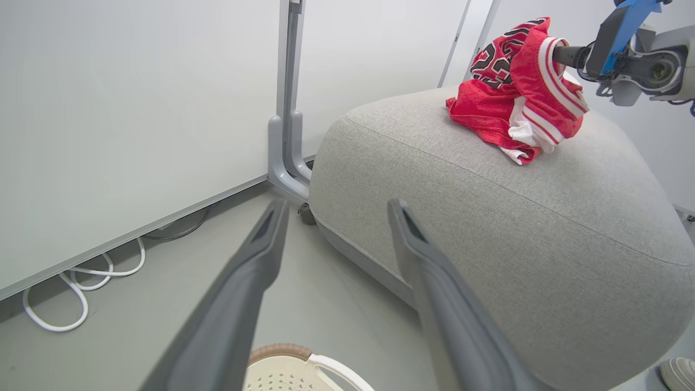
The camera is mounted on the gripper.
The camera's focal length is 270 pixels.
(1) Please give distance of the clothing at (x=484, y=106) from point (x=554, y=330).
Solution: 0.32 metres
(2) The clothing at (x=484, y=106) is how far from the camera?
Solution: 0.40 metres
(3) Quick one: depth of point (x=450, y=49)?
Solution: 1.36 metres
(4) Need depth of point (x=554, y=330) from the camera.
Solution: 0.31 metres
